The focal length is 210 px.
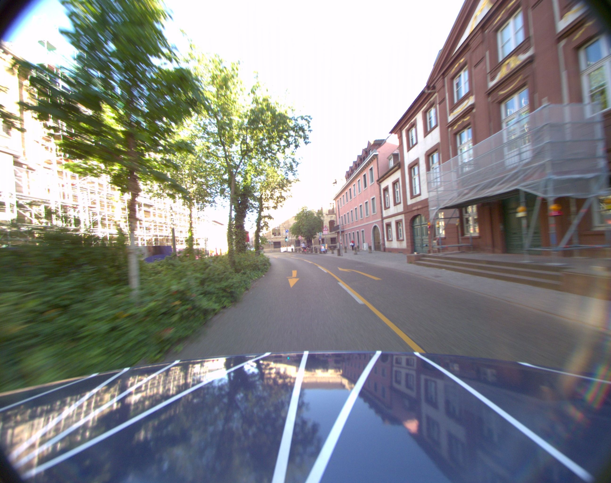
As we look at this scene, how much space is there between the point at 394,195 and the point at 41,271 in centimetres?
2167

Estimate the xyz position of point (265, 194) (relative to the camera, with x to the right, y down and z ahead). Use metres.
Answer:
(-3.53, -4.23, 18.24)

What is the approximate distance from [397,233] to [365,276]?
12.0 meters

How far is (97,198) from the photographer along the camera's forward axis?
2333cm

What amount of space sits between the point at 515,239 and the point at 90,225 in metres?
14.6

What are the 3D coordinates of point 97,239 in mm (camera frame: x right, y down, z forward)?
(-4909, -114, 5023)

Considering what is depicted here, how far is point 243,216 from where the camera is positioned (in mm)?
13752

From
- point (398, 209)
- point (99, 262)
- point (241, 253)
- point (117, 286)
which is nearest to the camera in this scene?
point (99, 262)

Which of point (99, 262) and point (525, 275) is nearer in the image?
point (99, 262)

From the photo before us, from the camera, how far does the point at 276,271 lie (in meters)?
13.5

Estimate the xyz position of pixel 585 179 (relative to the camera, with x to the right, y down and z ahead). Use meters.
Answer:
(7.70, -1.76, 5.92)

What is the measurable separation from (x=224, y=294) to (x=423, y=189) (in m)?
15.5

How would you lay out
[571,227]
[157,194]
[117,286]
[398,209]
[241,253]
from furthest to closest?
[398,209]
[157,194]
[241,253]
[571,227]
[117,286]

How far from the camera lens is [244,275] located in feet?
30.8

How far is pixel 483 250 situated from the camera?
1045 cm

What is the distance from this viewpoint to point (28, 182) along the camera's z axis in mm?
17347

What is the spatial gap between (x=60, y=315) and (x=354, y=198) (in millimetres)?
33145

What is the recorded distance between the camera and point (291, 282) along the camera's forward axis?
9372 mm

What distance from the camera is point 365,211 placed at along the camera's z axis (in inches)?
1151

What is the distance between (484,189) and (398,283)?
20.3 ft

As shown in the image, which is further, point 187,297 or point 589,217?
point 589,217

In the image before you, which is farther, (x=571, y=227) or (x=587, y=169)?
(x=571, y=227)

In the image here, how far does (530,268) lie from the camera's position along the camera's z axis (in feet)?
21.2
